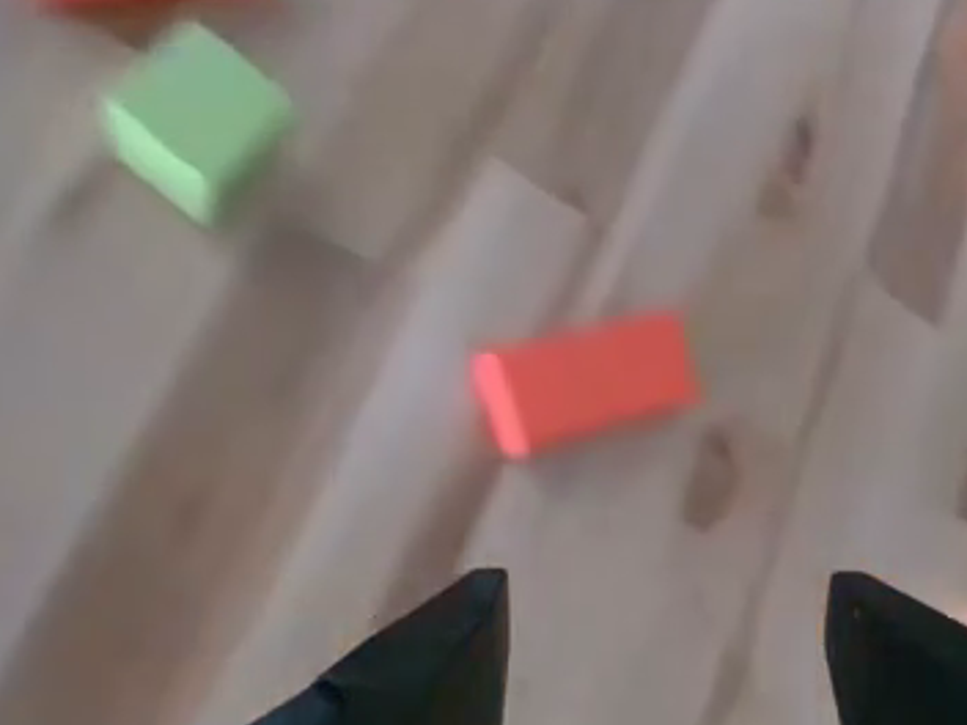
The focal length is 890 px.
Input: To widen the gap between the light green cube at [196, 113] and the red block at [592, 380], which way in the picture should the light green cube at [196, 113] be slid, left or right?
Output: left
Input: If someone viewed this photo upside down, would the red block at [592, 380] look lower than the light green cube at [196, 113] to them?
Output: no
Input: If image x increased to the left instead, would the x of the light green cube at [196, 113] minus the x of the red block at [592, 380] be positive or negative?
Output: positive
